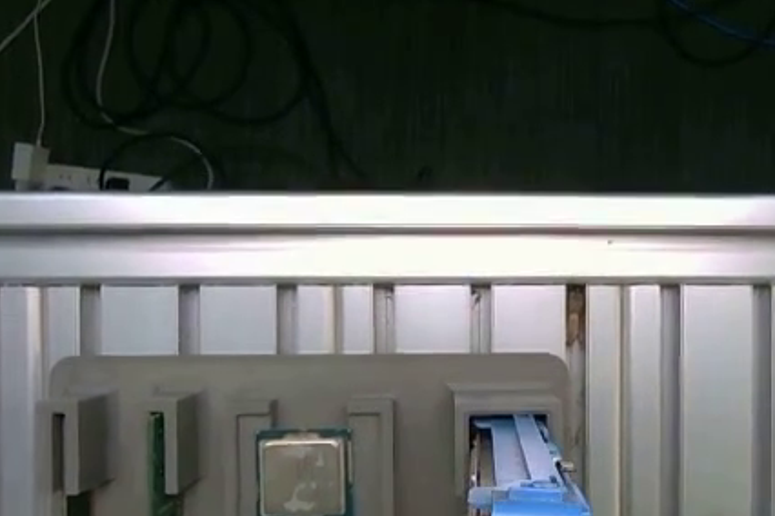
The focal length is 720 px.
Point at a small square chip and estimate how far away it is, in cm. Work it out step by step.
Location: (302, 466)
Edge pixels: (257, 477), (348, 477)
Apparent span = 348 - 257 = 91 px
Real span: about 3.5 cm
Depth = focal length * real span / apparent span = 720 * 3.5 / 91 = 27.7 cm
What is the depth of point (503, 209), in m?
0.299
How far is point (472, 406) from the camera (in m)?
0.263
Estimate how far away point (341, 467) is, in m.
0.275
